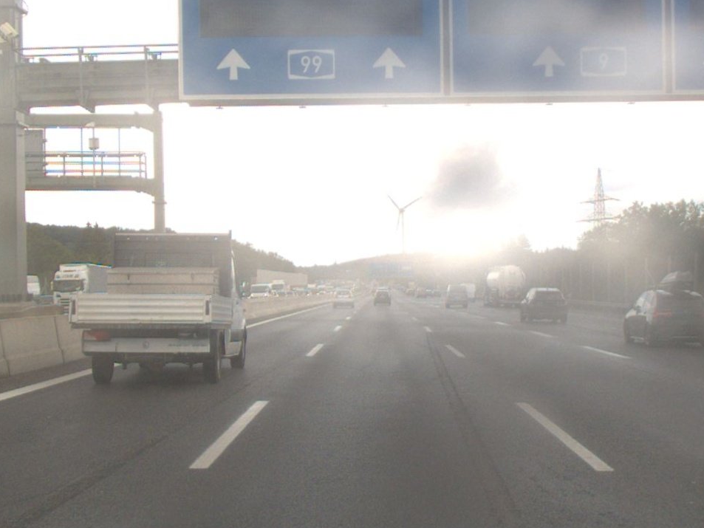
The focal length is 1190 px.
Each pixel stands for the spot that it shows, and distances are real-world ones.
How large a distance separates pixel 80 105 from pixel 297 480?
19.5 m

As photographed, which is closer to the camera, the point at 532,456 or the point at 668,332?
the point at 532,456

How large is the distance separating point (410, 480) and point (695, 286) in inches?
971

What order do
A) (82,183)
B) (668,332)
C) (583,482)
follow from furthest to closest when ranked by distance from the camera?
(82,183), (668,332), (583,482)

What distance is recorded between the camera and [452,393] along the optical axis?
1764cm

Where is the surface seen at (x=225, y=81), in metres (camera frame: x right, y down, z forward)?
(-2.84, -3.92, 27.10)

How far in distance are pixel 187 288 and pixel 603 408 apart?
6.52 meters

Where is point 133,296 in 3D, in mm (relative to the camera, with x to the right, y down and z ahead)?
(-3286, 472, 18157)

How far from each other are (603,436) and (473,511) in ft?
15.0

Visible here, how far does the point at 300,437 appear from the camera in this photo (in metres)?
12.3

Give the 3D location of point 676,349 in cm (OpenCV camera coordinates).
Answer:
(850, 214, 3084)

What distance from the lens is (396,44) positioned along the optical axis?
27037mm

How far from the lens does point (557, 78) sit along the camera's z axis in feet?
88.5

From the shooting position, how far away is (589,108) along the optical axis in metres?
27.4

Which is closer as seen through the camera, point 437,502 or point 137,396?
point 437,502

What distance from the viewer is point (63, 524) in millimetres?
7903

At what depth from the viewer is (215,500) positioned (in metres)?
8.81

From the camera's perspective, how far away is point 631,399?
16.8 m

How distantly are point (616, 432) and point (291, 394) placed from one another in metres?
5.86

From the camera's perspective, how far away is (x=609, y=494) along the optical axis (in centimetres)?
888

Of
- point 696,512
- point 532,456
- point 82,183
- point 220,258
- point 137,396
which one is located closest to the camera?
point 696,512

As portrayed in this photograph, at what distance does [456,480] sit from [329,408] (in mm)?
5970

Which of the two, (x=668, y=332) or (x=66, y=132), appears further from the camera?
(x=66, y=132)
